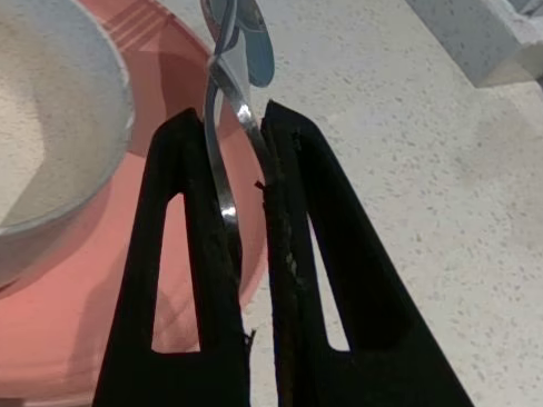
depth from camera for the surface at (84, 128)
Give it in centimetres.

The camera is 24.2 centimetres from the surface at (84, 128).

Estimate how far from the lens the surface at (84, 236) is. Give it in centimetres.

Around 24.4 centimetres.

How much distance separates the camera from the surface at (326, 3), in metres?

Roughly 0.425 metres from the viewpoint.

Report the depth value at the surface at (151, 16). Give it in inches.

Roughly 11.9 inches.

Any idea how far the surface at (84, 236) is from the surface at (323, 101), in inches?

Estimated: 6.4 inches.

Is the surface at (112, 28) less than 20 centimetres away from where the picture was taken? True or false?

False.

